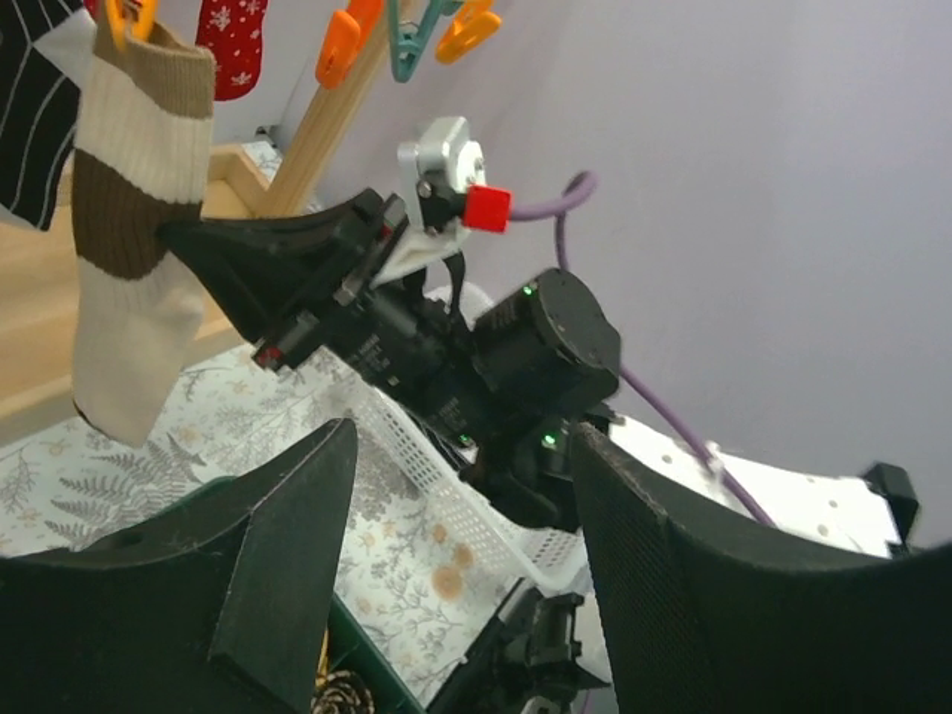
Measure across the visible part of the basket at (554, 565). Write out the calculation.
True size: about 27.8 cm
Opposite edges: (374, 438), (573, 581)
Apparent size = sqrt((573 - 374)^2 + (581 - 438)^2) = 245 px
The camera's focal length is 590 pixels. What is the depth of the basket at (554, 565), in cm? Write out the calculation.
Distance = focal length * true size / apparent size = 590 * 27.8 / 245 = 66.9 cm
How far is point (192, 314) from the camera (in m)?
0.34
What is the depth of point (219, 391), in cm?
61.8
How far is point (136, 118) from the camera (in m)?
0.28
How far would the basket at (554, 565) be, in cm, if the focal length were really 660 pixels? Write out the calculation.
Distance = focal length * true size / apparent size = 660 * 27.8 / 245 = 74.9 cm
